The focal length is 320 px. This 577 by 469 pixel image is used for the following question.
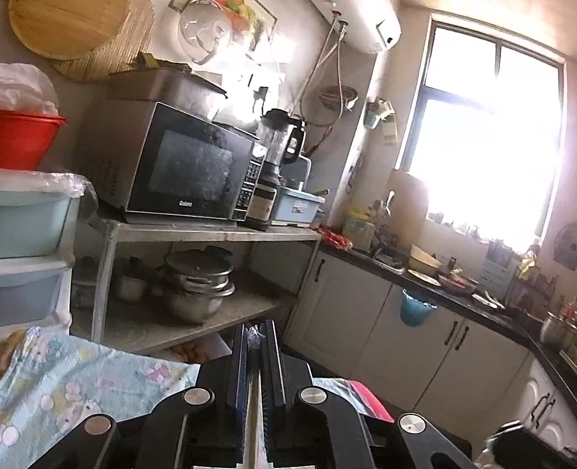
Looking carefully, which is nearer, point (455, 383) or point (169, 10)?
point (169, 10)

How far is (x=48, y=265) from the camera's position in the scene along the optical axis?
19.86 inches

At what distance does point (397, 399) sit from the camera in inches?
55.99

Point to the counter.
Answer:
[470, 304]

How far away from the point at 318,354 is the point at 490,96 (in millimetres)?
2109

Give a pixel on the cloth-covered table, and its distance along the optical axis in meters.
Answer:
[53, 395], 0.346 meters

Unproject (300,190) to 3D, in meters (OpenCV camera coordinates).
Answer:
(0.056, -0.202, 1.434)

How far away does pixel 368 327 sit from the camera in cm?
150.7

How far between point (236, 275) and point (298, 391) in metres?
1.590

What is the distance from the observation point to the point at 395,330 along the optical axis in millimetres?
1446

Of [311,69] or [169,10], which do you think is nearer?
[169,10]

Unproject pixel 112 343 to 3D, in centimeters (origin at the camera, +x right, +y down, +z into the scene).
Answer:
(-47.7, 29.5, 73.8)

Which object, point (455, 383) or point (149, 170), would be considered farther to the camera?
point (455, 383)

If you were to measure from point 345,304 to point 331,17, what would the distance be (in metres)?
1.525

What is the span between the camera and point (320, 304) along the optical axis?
162.9 cm

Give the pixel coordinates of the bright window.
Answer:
(491, 138)

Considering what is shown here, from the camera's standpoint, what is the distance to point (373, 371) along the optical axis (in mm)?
1484

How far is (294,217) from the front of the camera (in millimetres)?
1445

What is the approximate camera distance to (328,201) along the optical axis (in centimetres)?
189.2

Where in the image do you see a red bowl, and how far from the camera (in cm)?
(2, 138), 37.2 cm

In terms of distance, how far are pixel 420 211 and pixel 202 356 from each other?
154.4 cm
